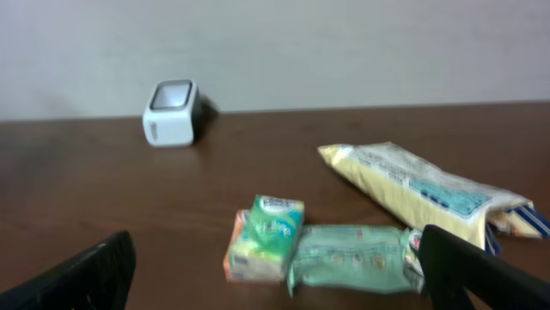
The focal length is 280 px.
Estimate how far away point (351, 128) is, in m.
0.52
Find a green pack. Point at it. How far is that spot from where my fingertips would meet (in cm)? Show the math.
Where the fingertips would meet: at (271, 256), depth ≈ 9.5 cm
Green pack: at (268, 228), depth ≈ 25.4 cm
Forward = object depth - fingertip depth = 25.4 - 9.5 = 15.9 cm
Right of the fingertips ≈ -0.3 cm
Down from the fingertips ≈ 3.3 cm
Distance = √(forward² + right² + down²) = √(15.9² + (-0.3)² + 3.3²) = 16.2 cm
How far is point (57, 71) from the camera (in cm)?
60.8
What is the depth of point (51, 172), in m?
0.47
